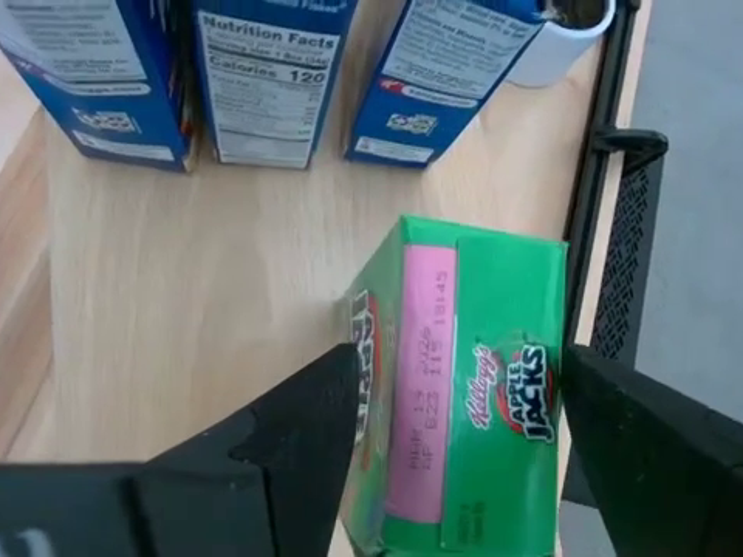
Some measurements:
(1) Determine the axial distance between the fingertips and the shelf board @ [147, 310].
Solution: 8.7cm
(2) Tell me whether the shelf board sits left of the fingers.
Solution: yep
(3) What's the fingertip-to-target distance if the target is the green cereal box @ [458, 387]?
Solution: 1.2cm
